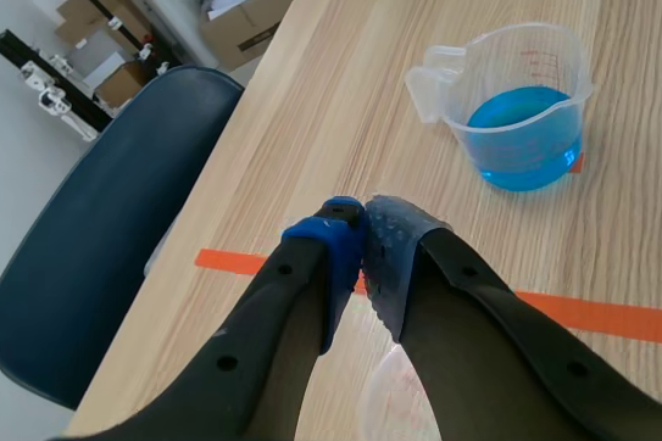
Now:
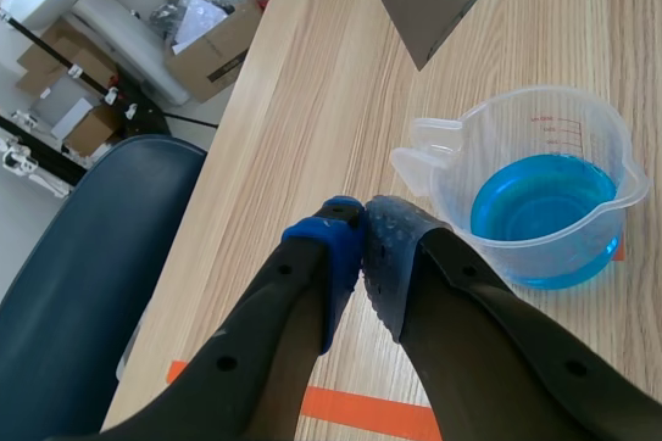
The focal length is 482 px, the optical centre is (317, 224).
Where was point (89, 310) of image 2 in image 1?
[130, 208]
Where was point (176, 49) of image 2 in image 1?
[211, 15]
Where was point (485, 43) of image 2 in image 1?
[499, 8]
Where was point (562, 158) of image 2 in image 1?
[543, 90]
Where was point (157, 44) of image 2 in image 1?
[193, 9]
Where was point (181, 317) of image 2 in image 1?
[212, 215]
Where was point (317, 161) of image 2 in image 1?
[344, 96]
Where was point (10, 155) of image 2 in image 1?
[46, 94]
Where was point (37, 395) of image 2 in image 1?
[81, 271]
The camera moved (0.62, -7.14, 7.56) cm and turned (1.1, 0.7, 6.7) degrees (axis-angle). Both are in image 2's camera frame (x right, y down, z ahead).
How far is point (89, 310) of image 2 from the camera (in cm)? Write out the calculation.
Match in image 1: (130, 208)
Lens distortion: small
With the camera's turn undone = (130, 208) rotated by (-1.1, -0.7, -6.7) degrees = (123, 240)
Parallax in y = 240 - 310 = -70 px
Pixels from centre = 240 - 224 = 16 px
Depth = (focal length * move down - pixels from centre * move ahead) / parallax = (482 * (-7.14) - 16 * 7.56) / (-70) = (-3441.48 - 120.96) / (-70) = -3562.44 / (-70) = 50.9 cm
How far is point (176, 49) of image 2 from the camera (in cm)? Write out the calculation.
Match in image 1: (211, 15)
Lens distortion: small
With the camera's turn undone = (211, 15) rotated by (-1.1, -0.7, -6.7) degrees = (183, 39)
Parallax in y = 39 - 49 = -10 px
Pixels from centre = 39 - 224 = -185 px
Depth = (focal length * move down - pixels from centre * move ahead) / parallax = (482 * (-7.14) - (-185) * 7.56) / (-10) = (-3441.48 - (-1398.6)) / (-10) = -2042.88 / (-10) = 204.3 cm
